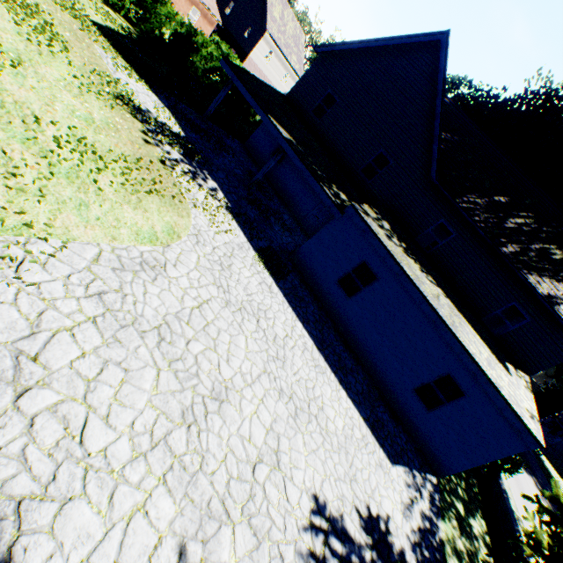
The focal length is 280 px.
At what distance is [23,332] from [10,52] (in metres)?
7.63

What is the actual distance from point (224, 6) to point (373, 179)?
4030 cm

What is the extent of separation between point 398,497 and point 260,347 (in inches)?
218

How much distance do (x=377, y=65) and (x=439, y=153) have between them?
623cm

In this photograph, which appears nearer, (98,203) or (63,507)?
(63,507)

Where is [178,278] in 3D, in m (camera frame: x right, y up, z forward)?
(-2.32, 0.07, 6.31)

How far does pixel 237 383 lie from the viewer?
5.71 m

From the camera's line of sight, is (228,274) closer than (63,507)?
No

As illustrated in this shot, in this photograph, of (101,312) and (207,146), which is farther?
(207,146)

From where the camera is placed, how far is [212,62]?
20938mm

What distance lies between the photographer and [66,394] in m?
3.51

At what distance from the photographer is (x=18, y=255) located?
4090mm

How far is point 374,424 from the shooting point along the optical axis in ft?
29.5

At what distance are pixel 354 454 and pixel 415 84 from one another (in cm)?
1709

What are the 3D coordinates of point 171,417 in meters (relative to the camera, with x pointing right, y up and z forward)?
(-1.68, -2.09, 4.32)

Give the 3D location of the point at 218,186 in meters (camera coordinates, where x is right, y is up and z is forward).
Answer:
(-2.53, 3.81, 11.34)

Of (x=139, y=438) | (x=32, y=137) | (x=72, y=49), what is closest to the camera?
(x=139, y=438)

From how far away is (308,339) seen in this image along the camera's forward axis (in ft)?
29.9

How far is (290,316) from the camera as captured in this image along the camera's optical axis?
9211 millimetres

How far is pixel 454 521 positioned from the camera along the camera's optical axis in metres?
9.07

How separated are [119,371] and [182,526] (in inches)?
86.3

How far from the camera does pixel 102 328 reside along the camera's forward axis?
4.35m

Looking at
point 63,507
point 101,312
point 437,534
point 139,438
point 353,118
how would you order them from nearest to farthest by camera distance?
point 63,507 → point 139,438 → point 101,312 → point 437,534 → point 353,118
